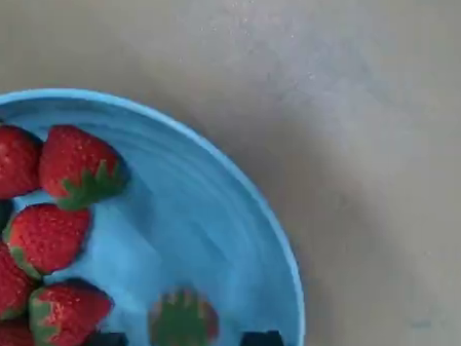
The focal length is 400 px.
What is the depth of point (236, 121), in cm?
17.0
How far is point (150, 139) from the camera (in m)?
0.165
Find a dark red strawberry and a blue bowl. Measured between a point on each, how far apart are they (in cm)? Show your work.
Dark red strawberry: at (82, 170), depth ≈ 15.3 cm
Blue bowl: at (192, 224), depth ≈ 18.0 cm
Offset across the image ≈ 4.6 cm
Depth offset = 18.0 − 15.3 = 2.7 cm
Straight-line distance = √(offset across the image² + depth offset²) = √(4.6² + 2.7²) = 5.3 cm
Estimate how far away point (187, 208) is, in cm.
17.8
